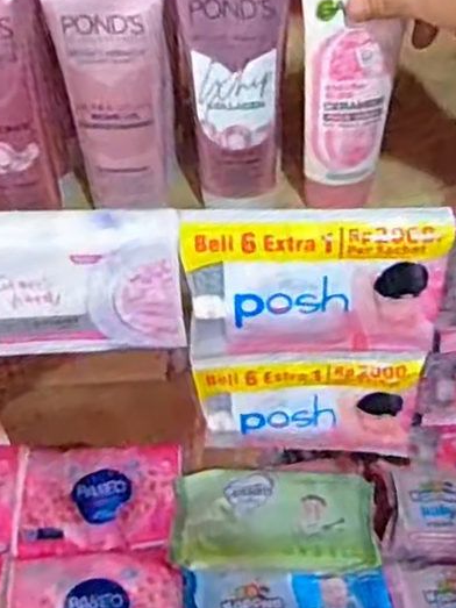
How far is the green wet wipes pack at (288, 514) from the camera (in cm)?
70.3
